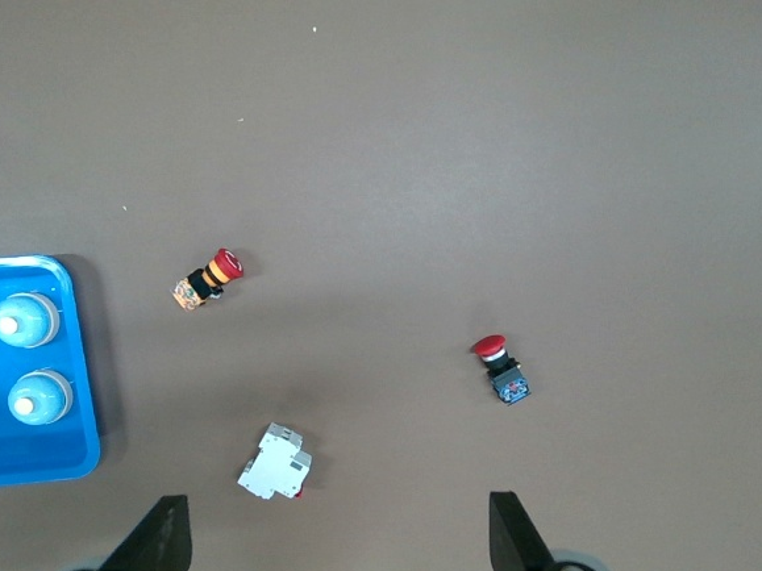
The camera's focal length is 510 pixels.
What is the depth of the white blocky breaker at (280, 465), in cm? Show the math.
Physical span: about 8.4 cm
Edge pixels: (263, 497), (298, 434)
Span in the image = sqrt((298 - 263)^2 + (497 - 434)^2) = 72 px
Depth = focal length * physical span / span in the image = 510 * 8.4 / 72 = 59.5 cm
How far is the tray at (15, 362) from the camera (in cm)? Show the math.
Physical span: about 26.1 cm
Edge pixels: (8, 258), (25, 481)
Span in the image = sqrt((25 - 8)^2 + (481 - 258)^2) = 224 px
Depth = focal length * physical span / span in the image = 510 * 26.1 / 224 = 59.4 cm
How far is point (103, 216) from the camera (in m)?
0.584
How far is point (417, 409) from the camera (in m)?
0.626
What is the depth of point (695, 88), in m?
0.576
